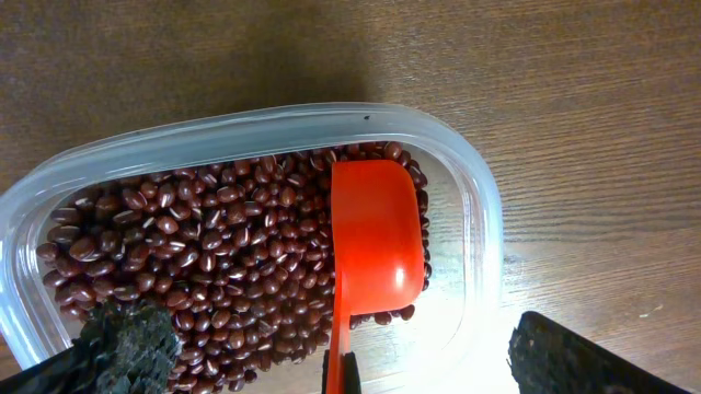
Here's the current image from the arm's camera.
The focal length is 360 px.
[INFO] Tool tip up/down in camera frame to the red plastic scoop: up
